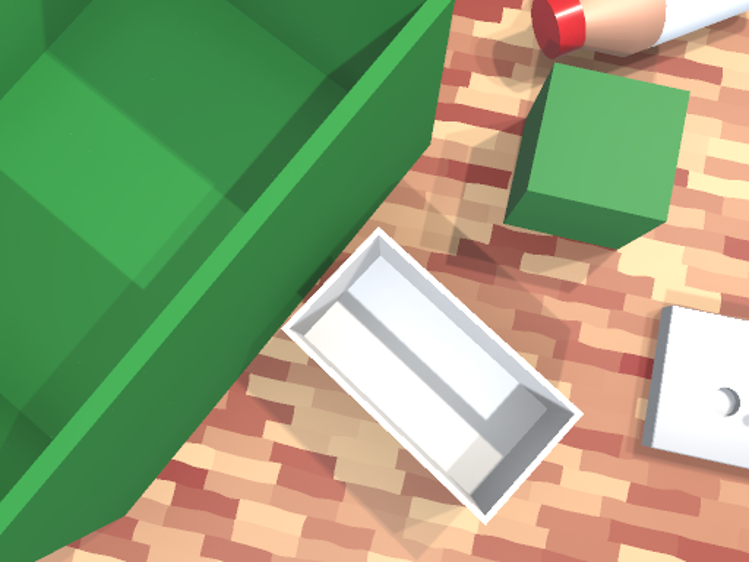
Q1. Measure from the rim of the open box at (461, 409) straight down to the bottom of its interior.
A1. Roughly 46 millimeters

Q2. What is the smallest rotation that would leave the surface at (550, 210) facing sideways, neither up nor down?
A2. Roughly 0 deg

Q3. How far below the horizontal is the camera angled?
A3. Roughly 81 deg

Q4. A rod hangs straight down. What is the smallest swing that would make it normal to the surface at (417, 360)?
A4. Roughly 0 deg

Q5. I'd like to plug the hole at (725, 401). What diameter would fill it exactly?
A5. Roughly 13 millimeters

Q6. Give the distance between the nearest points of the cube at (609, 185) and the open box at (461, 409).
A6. Roughly 51 millimeters

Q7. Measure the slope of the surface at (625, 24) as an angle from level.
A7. Roughly 59 deg

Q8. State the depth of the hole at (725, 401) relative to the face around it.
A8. Roughly 4 millimeters

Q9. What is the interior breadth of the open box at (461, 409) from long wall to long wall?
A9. Roughly 54 millimeters

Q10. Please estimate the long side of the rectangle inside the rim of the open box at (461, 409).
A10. Roughly 108 millimeters

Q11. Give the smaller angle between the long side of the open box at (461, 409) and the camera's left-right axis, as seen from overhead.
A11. Roughly 43 deg

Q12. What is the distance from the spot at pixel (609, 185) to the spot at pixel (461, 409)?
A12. Roughly 121 millimeters

